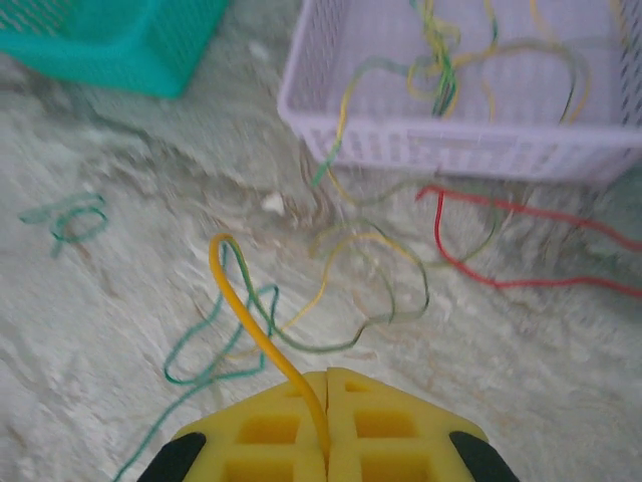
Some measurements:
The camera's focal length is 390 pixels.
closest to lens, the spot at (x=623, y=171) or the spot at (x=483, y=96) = the spot at (x=623, y=171)
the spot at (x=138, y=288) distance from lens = 35 centimeters
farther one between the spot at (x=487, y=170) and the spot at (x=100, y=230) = the spot at (x=100, y=230)
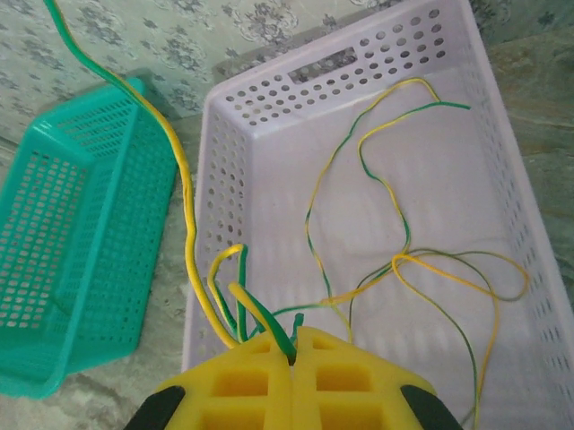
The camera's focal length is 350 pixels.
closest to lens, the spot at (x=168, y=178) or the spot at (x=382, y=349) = the spot at (x=382, y=349)
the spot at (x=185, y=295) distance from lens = 40 centimeters
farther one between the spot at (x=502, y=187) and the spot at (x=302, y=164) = the spot at (x=302, y=164)
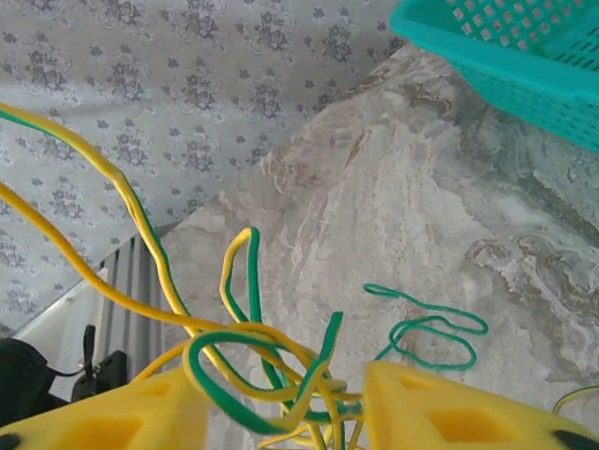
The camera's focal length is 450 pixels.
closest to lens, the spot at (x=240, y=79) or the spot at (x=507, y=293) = the spot at (x=507, y=293)
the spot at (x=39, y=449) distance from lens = 6 centimeters
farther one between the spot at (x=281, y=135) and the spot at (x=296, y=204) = the spot at (x=281, y=135)
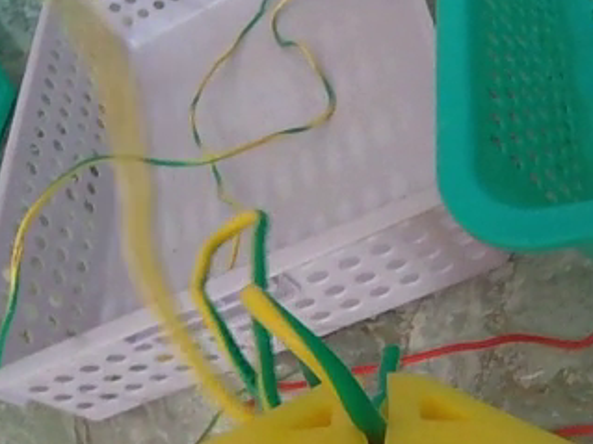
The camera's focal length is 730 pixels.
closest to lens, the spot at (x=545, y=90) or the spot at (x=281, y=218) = the spot at (x=545, y=90)
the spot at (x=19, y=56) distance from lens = 68 centimeters
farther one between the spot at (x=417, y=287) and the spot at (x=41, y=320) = the spot at (x=41, y=320)
